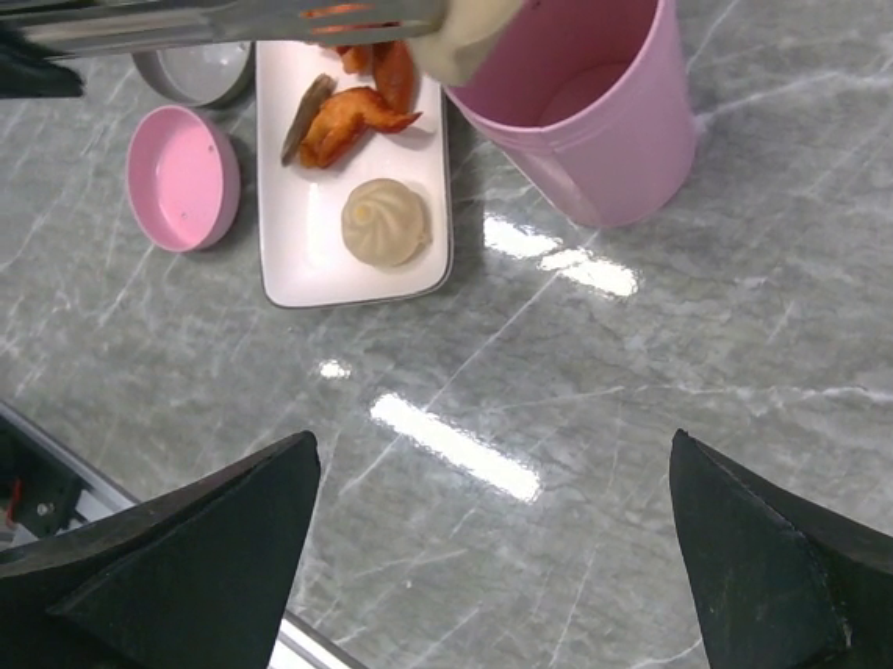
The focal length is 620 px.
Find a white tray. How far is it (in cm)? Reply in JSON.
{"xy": [307, 264], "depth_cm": 45.7}
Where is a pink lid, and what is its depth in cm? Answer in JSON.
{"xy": [182, 160], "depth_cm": 50.6}
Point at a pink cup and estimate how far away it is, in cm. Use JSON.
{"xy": [579, 93], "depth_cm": 39.2}
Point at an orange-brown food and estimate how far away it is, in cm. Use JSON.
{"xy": [355, 110], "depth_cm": 42.9}
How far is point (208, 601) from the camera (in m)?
0.097
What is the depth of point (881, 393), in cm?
34.0
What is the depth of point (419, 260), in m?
0.426
